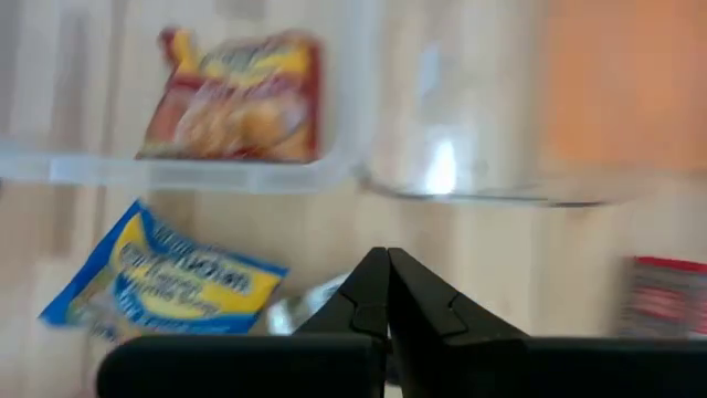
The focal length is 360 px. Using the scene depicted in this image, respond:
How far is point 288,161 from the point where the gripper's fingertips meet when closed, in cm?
17.3

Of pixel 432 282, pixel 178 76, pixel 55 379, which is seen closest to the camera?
pixel 432 282

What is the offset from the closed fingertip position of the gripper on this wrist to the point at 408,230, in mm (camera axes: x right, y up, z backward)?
(36, -7, -197)

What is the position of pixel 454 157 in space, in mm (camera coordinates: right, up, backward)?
(87, 37, -309)

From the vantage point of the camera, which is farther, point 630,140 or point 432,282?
point 630,140

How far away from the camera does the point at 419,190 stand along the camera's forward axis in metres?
0.308

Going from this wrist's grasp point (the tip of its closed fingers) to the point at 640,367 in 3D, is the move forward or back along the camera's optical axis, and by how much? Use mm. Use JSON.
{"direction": "back", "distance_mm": 74}

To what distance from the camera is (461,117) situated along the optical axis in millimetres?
311

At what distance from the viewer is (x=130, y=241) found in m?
0.255

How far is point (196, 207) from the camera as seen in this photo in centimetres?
30.5

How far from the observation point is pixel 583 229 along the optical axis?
309 mm

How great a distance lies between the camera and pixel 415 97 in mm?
311

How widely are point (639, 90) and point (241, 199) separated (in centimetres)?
36.2

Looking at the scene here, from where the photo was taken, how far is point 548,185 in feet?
1.017

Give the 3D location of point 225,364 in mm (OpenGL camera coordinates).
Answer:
(-13, -16, -35)

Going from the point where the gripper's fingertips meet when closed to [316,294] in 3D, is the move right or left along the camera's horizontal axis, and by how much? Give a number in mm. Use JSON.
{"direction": "left", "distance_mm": 38}

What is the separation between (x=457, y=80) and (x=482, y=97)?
0.026 metres

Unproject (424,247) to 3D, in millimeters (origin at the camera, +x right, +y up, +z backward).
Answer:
(60, -40, -306)

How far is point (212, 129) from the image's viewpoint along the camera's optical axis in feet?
0.810

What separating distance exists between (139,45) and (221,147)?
145 mm

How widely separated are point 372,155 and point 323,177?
0.510ft

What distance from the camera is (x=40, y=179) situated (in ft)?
0.521

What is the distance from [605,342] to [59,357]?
0.397 meters

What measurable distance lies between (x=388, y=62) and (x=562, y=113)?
0.160m

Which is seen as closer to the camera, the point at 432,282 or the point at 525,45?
the point at 432,282

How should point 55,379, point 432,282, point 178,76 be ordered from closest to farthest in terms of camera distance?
point 432,282, point 178,76, point 55,379

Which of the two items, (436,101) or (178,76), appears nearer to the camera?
(178,76)
